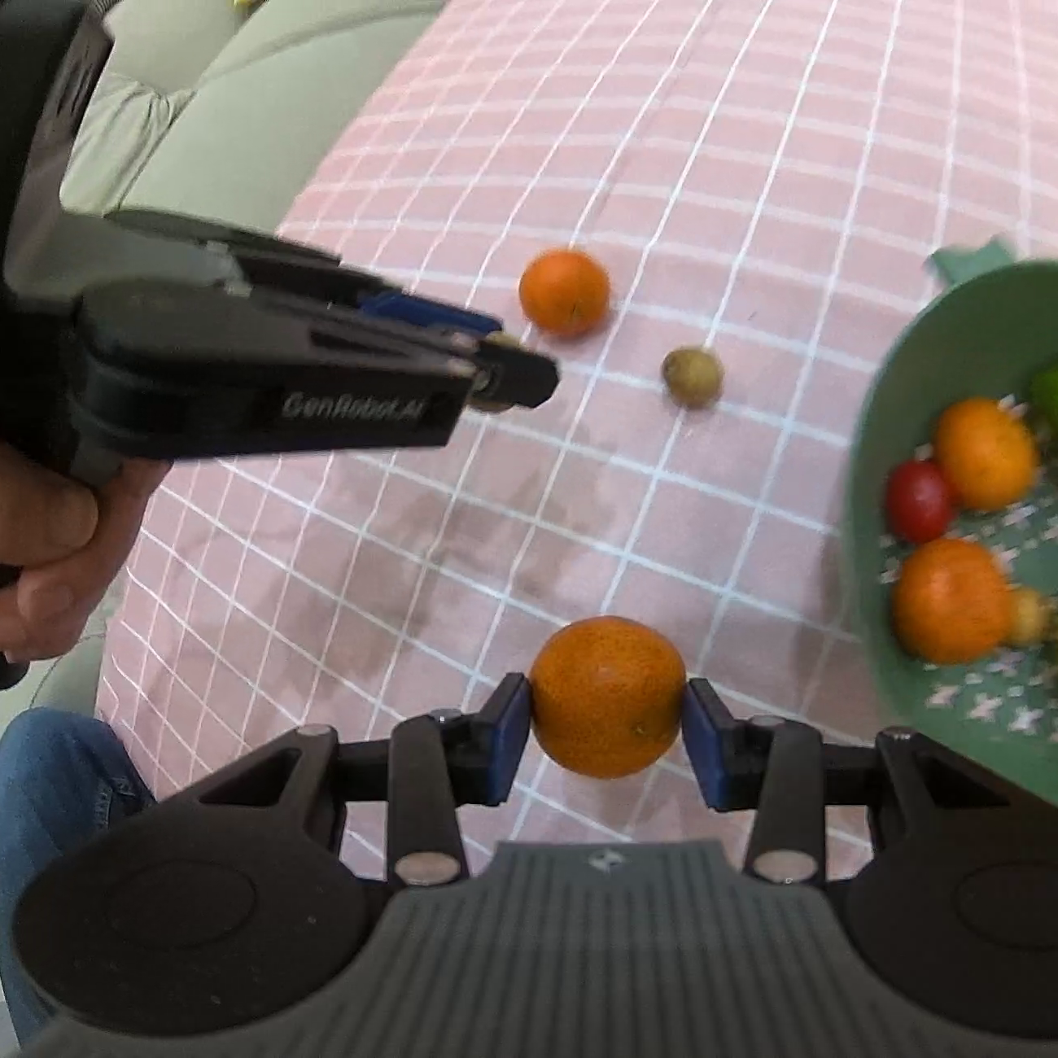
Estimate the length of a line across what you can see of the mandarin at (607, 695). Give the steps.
Physical size ≈ 3.9 cm
Opposite edges: (607, 616), (607, 779)
Apparent size = 779 - 616 = 163 px
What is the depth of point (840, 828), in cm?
20.8
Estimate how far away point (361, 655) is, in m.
0.287
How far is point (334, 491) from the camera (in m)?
0.310
